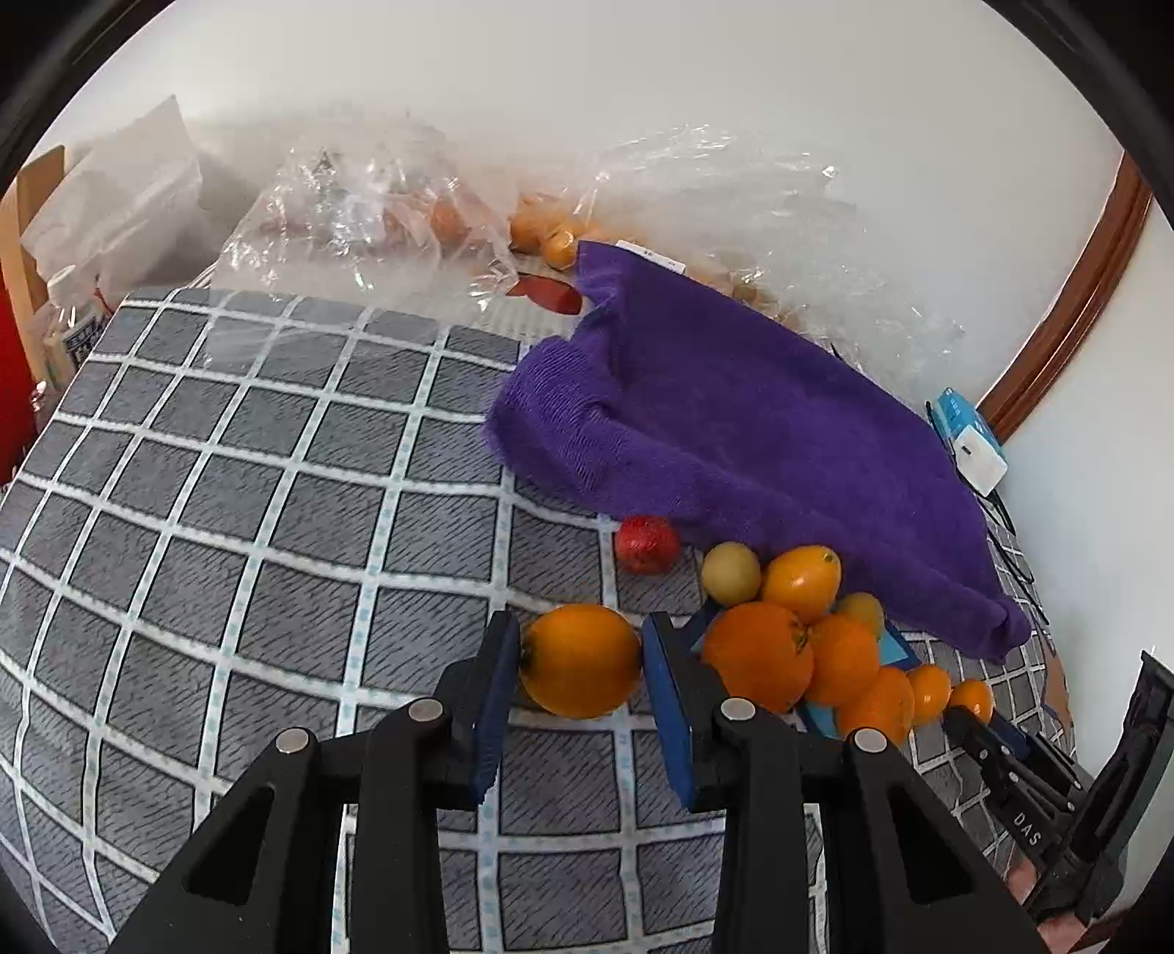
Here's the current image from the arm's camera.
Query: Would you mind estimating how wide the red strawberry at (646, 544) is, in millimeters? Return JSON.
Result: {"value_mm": 25}
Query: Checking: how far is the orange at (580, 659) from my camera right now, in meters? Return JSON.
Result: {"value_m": 0.108}
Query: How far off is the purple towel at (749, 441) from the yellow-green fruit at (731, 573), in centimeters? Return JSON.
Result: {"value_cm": 10.8}
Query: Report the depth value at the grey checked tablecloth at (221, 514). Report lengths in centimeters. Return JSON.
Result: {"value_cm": 12.3}
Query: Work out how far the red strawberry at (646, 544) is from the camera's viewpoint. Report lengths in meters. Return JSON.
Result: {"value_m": 0.160}
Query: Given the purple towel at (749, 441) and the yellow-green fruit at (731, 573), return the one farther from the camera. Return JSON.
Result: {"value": "purple towel"}
